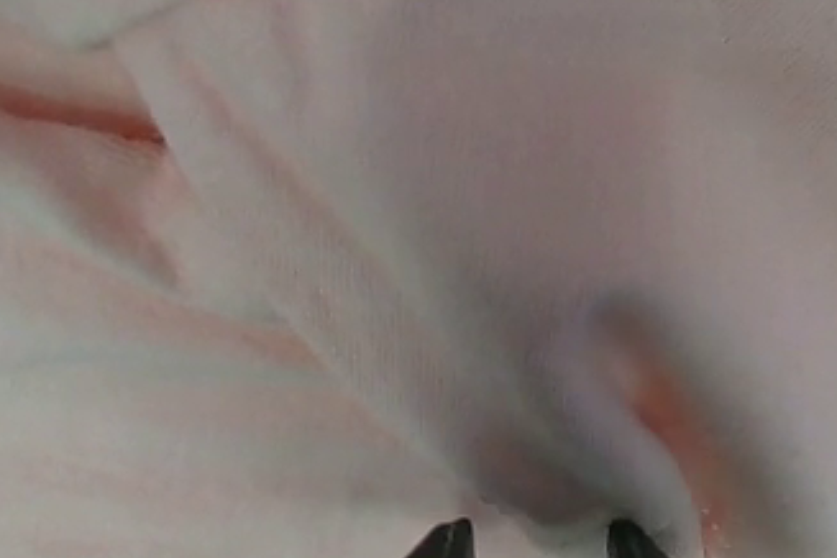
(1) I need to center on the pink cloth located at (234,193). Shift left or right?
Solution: left
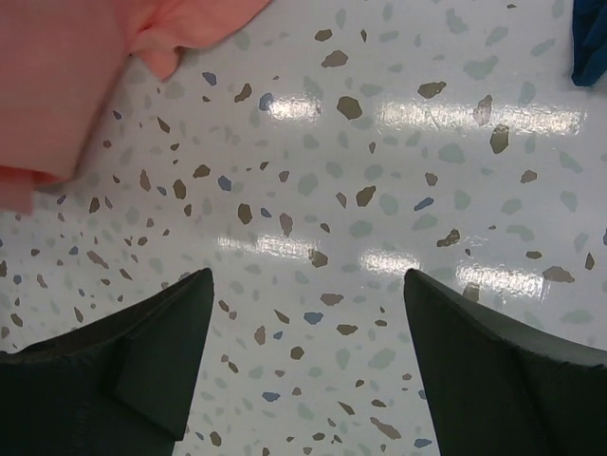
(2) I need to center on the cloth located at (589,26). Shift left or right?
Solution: right
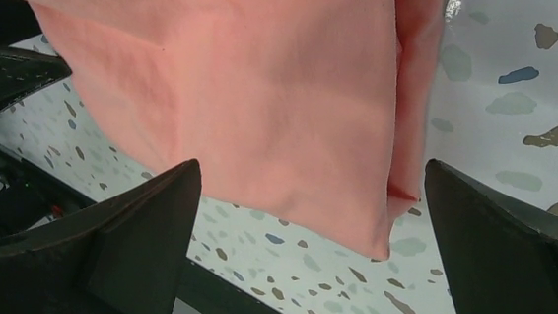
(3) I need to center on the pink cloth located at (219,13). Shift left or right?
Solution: left
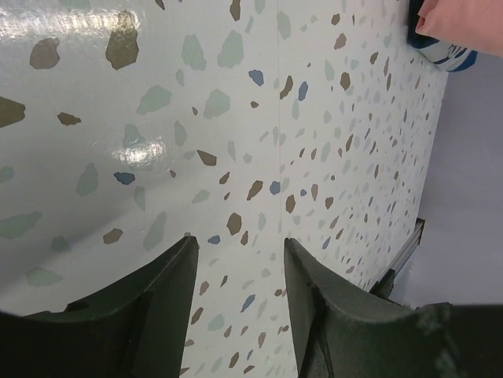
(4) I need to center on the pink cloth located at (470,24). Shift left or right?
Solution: right
